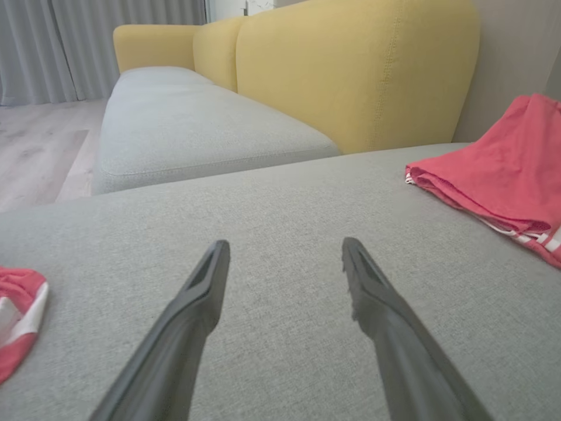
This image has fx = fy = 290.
Answer this for the image: point [140, 211] closer to the camera than point [376, 278]?
a. No b. Yes
a.
Answer this for the image: the yellow backrest at [355, 70] closer to the camera than point [293, 103]?
a. Yes b. No
a.
Answer this for the image: point [36, 75] closer to the camera than point [191, 221]?
a. Yes b. No
b.
Answer this for the image: point [488, 385] closer to the camera than point [394, 242]?
a. Yes b. No
a.
how far apart point [488, 385] and the yellow backrest at [355, 70]
a. 25.6 cm b. 68.7 cm c. 15.6 cm d. 41.9 cm
b.
Distance, point [394, 242] to point [376, 278]?
a. 29.0 cm b. 19.7 cm c. 13.4 cm d. 9.1 cm
b.
